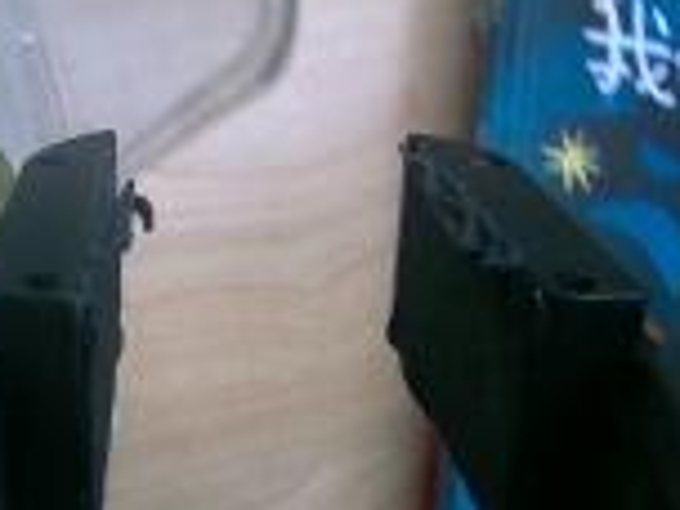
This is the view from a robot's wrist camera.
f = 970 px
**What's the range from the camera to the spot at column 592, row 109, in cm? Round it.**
29 cm

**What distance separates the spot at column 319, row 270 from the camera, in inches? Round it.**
11 in

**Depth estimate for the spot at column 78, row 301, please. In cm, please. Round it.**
8 cm

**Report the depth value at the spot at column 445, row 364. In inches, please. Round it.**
4 in

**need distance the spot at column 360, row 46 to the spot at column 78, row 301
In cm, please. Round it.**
23 cm

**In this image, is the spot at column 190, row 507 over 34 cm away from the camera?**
Nope

